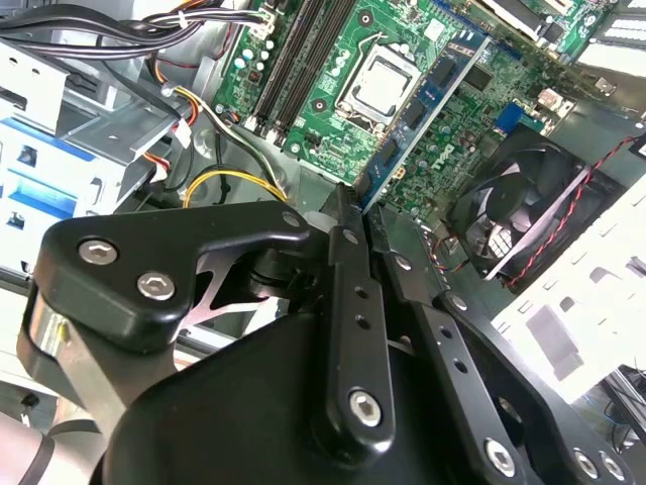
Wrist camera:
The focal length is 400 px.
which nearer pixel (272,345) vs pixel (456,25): pixel (272,345)
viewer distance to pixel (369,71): 32.2 cm
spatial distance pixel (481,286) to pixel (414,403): 23.5 cm
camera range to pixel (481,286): 29.3 cm
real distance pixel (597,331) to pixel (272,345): 53.5 cm
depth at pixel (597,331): 47.9 cm
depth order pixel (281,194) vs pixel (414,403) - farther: pixel (281,194)
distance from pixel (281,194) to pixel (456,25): 19.8 cm
